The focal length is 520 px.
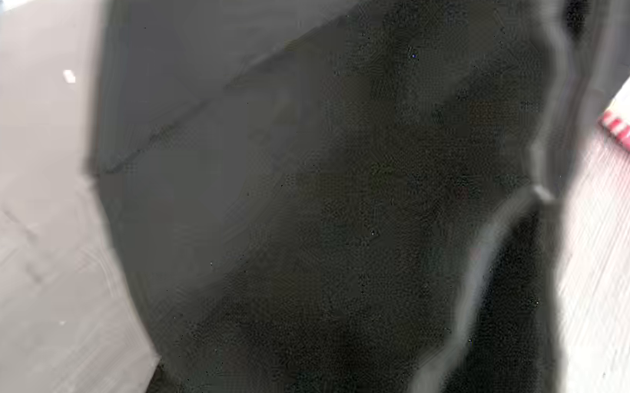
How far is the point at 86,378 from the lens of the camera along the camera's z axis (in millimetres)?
325

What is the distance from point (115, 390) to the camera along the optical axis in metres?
0.323

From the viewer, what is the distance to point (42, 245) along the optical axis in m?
0.364

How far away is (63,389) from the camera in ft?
1.048

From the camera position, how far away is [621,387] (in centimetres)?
37.4

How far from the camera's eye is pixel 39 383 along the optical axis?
1.046ft
